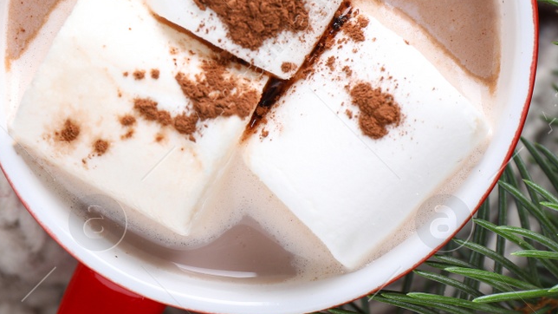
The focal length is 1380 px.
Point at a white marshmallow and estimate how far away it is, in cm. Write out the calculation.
Location: (113, 95)
Edge pixels: (67, 20), (199, 209)
Size in the image = sqrt((199 - 67)^2 + (209 - 20)^2) = 231 px
Actual size: about 3.6 cm
Distance from the camera = focal length * actual size / size in the image = 1380 * 3.6 / 231 = 21.5 cm
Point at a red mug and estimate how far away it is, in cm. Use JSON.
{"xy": [98, 241], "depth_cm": 22.2}
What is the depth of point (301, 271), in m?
0.23
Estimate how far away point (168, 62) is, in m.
0.21
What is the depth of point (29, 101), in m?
0.21
